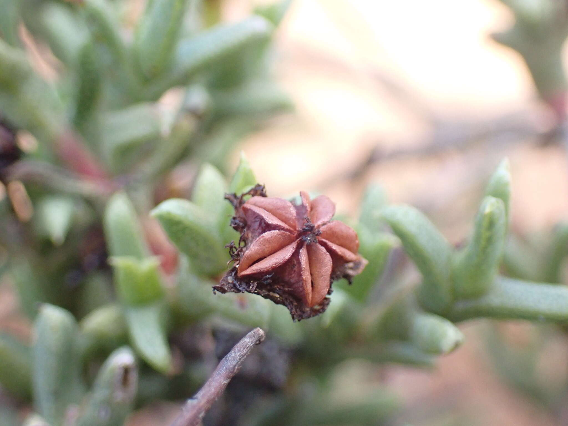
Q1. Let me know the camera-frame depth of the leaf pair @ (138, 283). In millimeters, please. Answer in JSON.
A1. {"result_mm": 52}

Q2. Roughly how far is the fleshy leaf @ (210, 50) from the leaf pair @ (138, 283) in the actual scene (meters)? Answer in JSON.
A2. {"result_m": 0.015}

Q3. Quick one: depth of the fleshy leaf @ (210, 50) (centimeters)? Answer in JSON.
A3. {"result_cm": 5.6}

